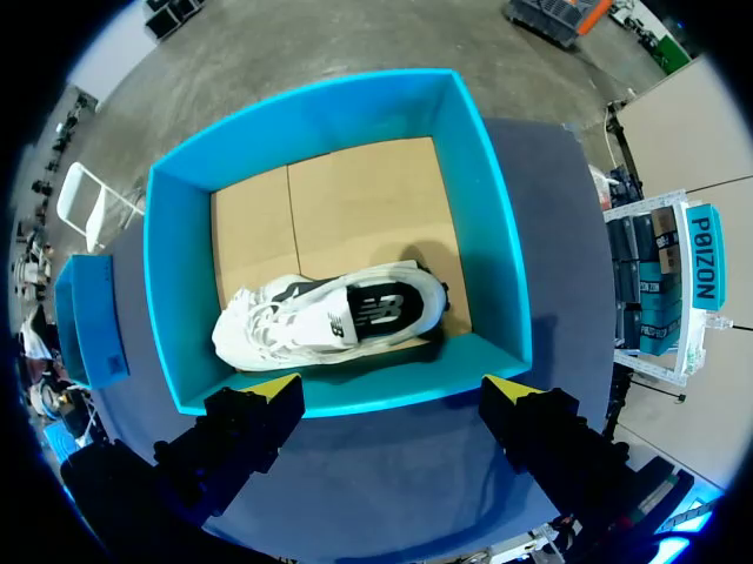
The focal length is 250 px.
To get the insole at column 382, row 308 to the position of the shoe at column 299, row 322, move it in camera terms 8 centimeters to the left, 1 centimeter down and 4 centimeters back.
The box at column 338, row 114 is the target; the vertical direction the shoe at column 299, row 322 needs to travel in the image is up.
